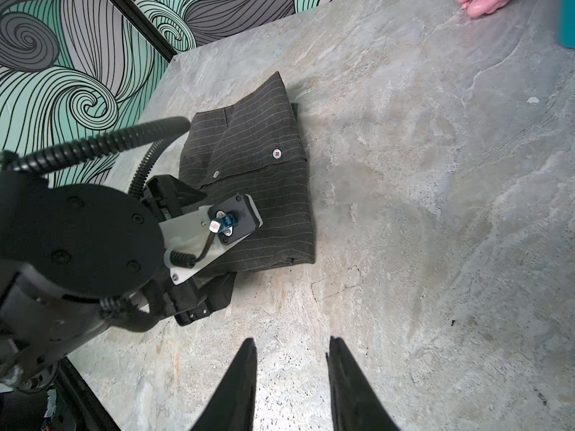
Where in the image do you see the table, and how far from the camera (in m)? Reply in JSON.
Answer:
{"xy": [459, 223], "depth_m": 0.220}

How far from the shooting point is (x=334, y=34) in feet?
1.330

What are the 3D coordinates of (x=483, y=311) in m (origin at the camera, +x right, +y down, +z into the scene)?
(0.155, 0.071, 0.191)

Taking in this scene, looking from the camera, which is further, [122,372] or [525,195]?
[122,372]

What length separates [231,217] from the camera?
0.206 meters

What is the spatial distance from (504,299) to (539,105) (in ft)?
0.581

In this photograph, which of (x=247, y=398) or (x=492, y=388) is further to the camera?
(x=492, y=388)

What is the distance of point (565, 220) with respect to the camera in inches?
7.37

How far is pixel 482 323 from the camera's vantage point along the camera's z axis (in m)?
0.189

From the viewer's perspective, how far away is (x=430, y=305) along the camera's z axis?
0.209 meters

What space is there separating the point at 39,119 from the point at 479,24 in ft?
2.765

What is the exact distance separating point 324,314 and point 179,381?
20.3 centimetres

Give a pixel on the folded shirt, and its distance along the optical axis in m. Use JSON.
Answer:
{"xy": [264, 194], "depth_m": 0.323}

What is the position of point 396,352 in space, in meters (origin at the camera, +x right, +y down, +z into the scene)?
(0.093, 0.110, 0.208)

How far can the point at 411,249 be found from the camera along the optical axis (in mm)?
231

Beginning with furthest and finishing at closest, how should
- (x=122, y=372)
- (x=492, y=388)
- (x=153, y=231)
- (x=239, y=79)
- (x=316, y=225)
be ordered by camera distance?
1. (x=239, y=79)
2. (x=122, y=372)
3. (x=316, y=225)
4. (x=492, y=388)
5. (x=153, y=231)

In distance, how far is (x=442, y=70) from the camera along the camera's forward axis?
286mm

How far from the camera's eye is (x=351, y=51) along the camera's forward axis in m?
0.372

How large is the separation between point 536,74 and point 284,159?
0.893 ft
